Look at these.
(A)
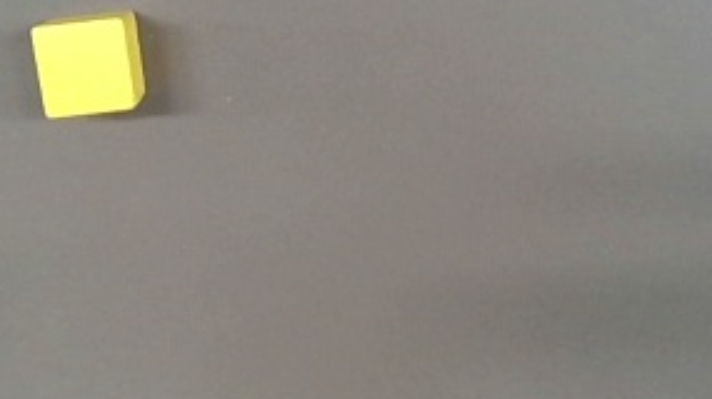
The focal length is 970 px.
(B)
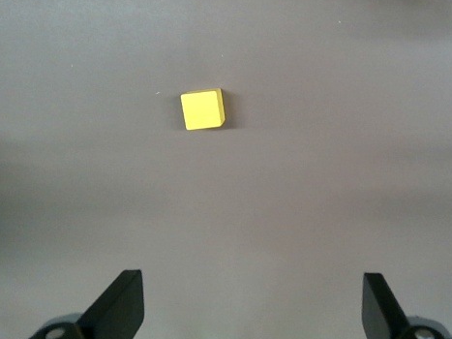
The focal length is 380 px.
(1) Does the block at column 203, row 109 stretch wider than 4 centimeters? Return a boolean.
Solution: true
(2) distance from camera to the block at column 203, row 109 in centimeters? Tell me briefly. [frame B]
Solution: The camera is 51.8 centimeters from the block at column 203, row 109.
